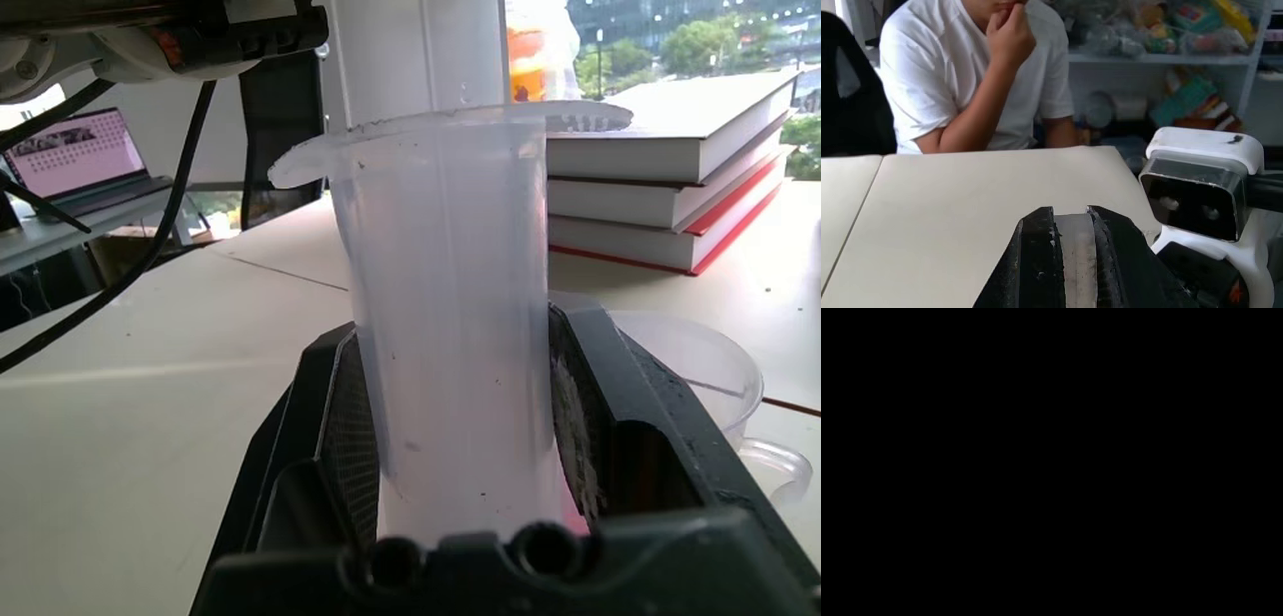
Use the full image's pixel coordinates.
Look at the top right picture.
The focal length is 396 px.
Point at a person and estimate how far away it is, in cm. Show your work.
Position in the image: (975, 61)
Endpoints: (880, 55), (1067, 45)
Size in the image = √((1067 - 880)² + (55 - 45)²) = 187 px
Actual size ≈ 43.2 cm
Distance from the camera = focal length · actual size / size in the image = 396 · 43.2 / 187 = 91.5 cm
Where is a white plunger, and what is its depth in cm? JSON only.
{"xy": [1080, 269], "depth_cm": 8.4}
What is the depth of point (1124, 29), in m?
1.463
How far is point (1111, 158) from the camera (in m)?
0.638
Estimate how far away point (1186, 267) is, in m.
0.182
